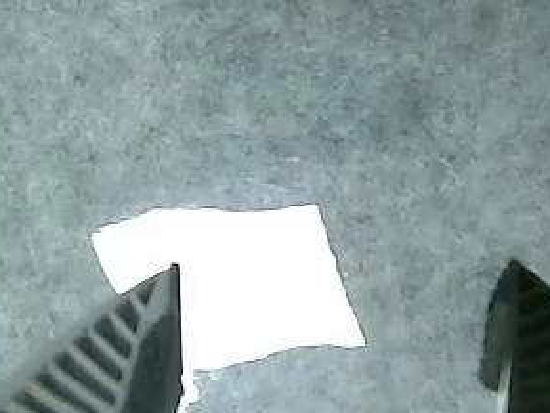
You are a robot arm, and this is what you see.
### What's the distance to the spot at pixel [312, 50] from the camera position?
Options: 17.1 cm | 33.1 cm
17.1 cm

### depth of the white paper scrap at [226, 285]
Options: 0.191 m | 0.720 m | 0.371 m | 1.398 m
0.191 m

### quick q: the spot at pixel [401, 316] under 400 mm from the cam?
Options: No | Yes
Yes

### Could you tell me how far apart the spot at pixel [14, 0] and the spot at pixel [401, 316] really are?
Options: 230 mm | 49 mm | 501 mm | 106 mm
106 mm

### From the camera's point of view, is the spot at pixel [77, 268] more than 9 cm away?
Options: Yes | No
Yes

